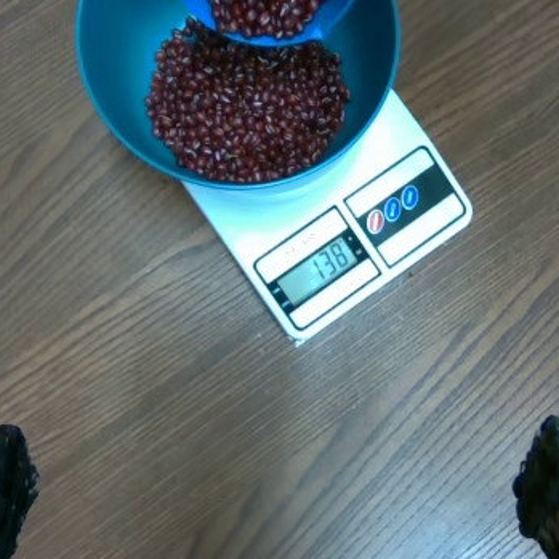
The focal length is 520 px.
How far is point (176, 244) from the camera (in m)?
0.361
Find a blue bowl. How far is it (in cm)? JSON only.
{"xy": [130, 12], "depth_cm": 30.3}
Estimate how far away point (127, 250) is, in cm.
35.9
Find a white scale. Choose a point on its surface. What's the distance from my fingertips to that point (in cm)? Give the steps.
Where the fingertips would meet: at (282, 456), depth ~ 9.5 cm
White scale: at (329, 233), depth ~ 34.5 cm
Ahead = object depth - fingertip depth = 34.5 - 9.5 = 25.0 cm
Right of the fingertips ~ 2.8 cm
Down from the fingertips ~ -5.9 cm
Distance = sqrt(ahead**2 + right**2 + down**2) = sqrt(25.0**2 + 2.8**2 + (-5.9)**2) = 25.8 cm
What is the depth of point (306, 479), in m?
0.350
